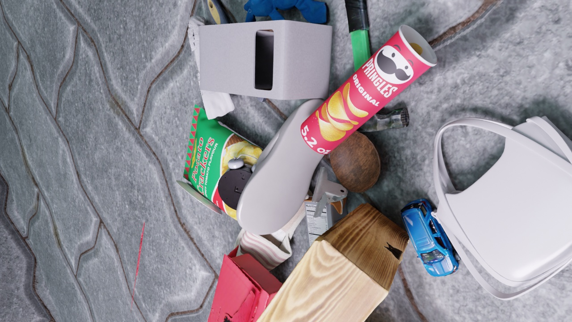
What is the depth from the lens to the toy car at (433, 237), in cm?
62.2
